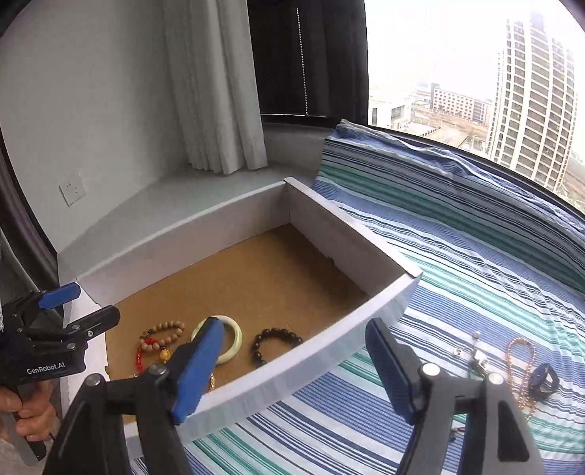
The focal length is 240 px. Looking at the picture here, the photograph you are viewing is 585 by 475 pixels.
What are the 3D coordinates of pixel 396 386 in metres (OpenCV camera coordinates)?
(0.039, 0.055, 0.072)

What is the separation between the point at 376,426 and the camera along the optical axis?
0.211m

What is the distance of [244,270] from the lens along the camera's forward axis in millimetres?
428

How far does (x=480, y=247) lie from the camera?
0.417 metres

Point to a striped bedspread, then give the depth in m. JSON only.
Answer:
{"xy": [474, 266], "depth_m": 0.383}

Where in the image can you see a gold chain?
(520, 360)

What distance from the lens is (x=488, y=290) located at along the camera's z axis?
33.5 centimetres

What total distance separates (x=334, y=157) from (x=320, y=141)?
73 mm

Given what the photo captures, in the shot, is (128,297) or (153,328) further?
(128,297)

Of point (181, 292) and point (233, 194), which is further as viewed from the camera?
point (233, 194)

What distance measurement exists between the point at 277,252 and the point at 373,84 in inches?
22.69

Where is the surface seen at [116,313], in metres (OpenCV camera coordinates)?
(-0.144, 0.059, 0.152)

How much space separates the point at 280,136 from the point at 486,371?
0.783 m

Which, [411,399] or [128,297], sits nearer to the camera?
[411,399]

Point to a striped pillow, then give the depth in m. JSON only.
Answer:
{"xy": [396, 166], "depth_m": 0.530}

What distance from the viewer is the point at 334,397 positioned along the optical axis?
0.250m

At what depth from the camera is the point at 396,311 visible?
290mm

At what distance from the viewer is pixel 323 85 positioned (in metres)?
0.666

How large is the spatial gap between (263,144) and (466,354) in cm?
76.7

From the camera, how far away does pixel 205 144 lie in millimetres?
758
